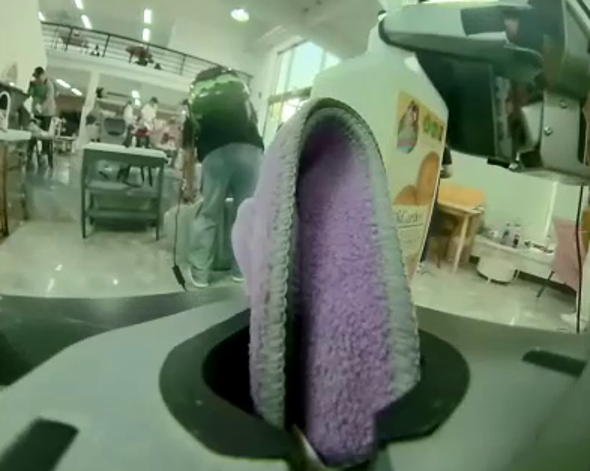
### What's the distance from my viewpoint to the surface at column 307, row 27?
216.1 cm or so.

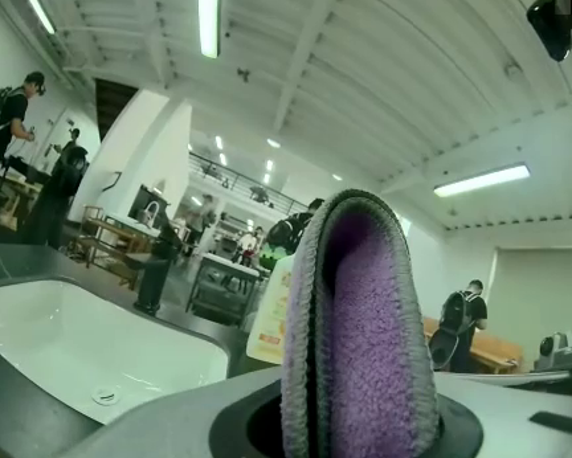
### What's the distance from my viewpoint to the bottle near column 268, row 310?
38.6 cm or so.

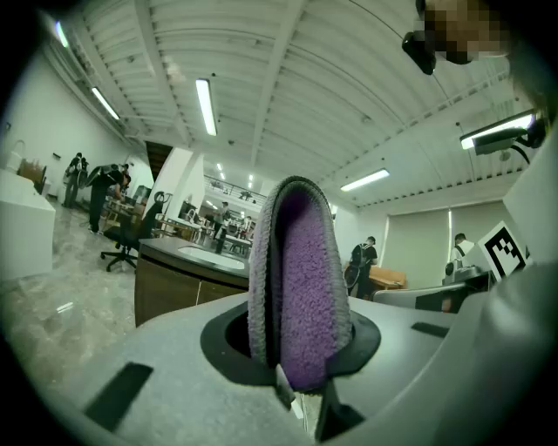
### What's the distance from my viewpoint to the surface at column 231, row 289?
65.2 cm or so.

